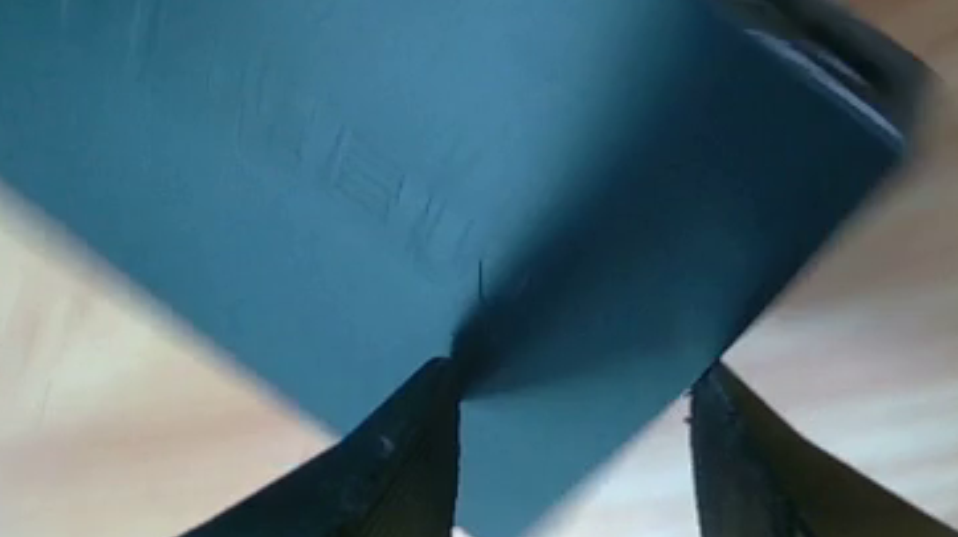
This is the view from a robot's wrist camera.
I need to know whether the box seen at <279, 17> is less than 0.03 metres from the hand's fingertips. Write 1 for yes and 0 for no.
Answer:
0
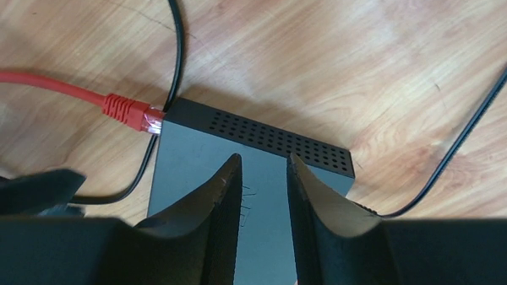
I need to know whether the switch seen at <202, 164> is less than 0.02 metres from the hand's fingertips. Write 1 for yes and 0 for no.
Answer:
0
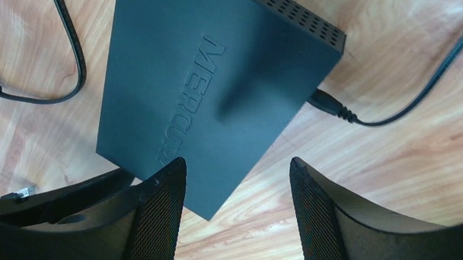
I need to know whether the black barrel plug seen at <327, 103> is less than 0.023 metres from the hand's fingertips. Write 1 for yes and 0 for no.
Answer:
0
